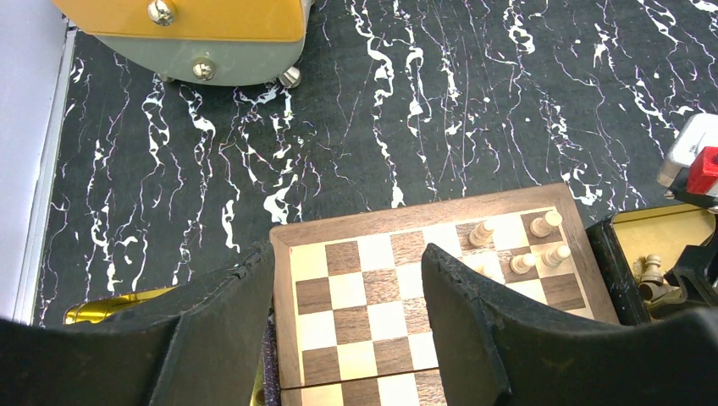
<question>Fingertips to the board @ (x=350, y=306), what's the distance?
[A] 36.7 centimeters [B] 18.7 centimeters</question>
<answer>[B]</answer>
